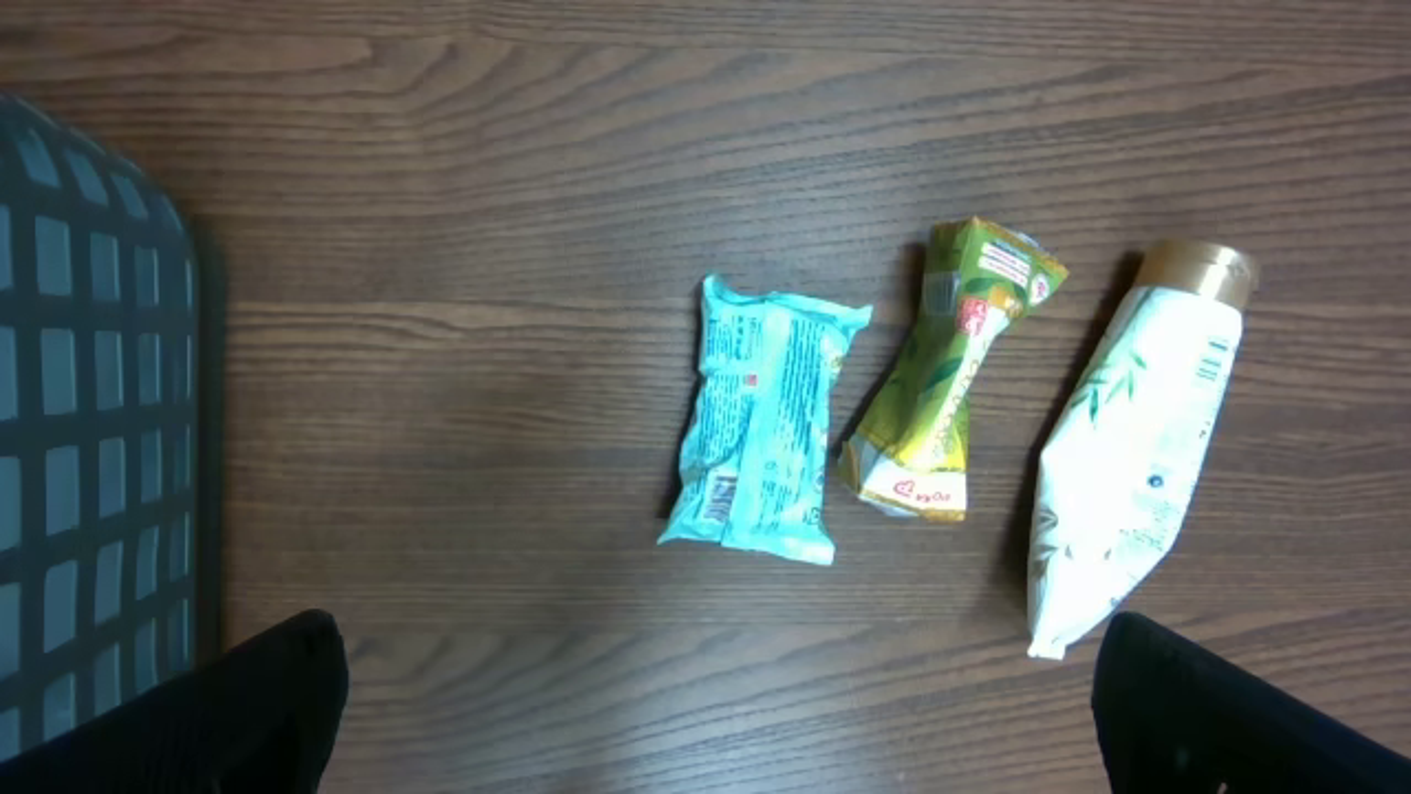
Estimate the physical length of the white tube at <1125, 451> from the picture. (in mm)
Answer:
Roughly 203mm
In this picture, how far from the camera is the barcode at <722, 488>? (in mm)
Answer:
Roughly 330mm
